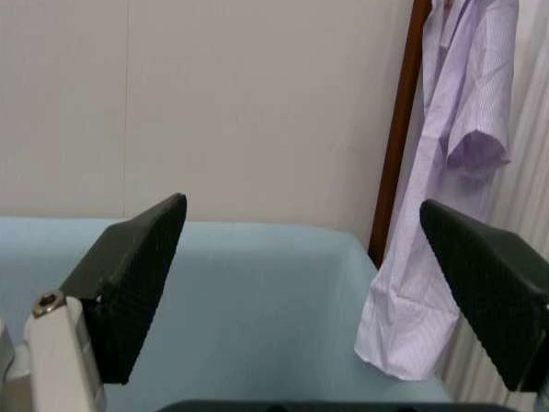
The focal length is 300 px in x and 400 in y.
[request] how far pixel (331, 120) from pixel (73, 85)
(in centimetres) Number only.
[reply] 58.4
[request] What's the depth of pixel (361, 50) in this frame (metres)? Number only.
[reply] 0.798
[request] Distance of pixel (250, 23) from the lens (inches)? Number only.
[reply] 26.5
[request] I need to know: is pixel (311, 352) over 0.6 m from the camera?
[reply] yes
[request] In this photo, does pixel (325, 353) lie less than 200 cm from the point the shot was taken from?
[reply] yes
